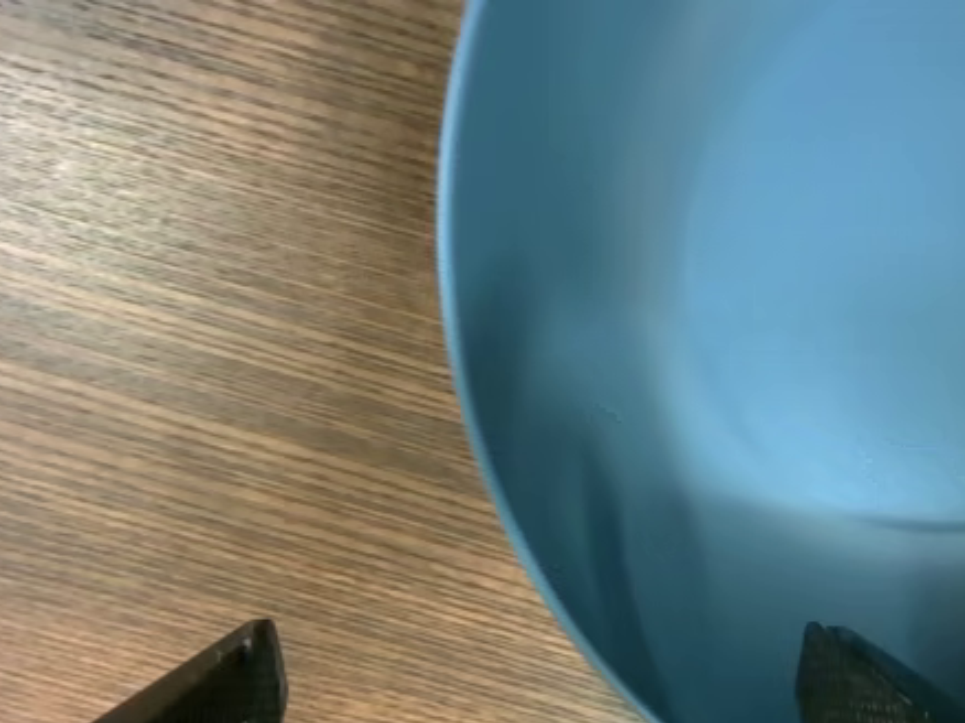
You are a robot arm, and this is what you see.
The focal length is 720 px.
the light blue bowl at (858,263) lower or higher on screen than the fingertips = higher
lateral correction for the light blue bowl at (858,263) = right
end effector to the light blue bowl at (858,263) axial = 72 millimetres
